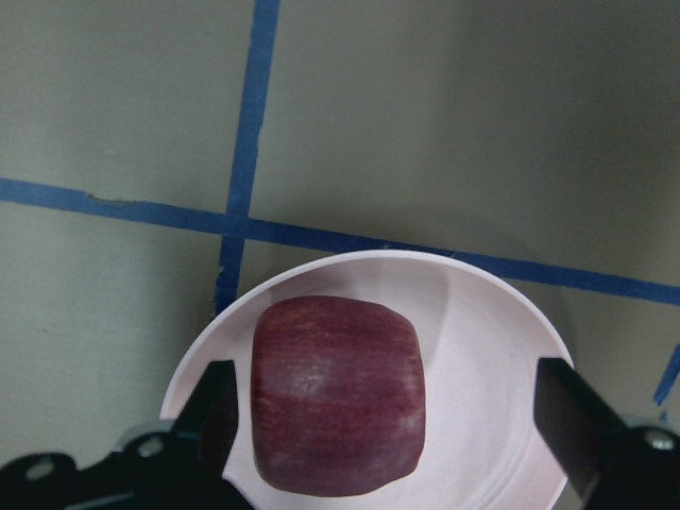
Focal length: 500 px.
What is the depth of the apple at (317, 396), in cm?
17.1
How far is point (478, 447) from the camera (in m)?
0.259
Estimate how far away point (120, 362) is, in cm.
23.2
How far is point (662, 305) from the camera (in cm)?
25.0
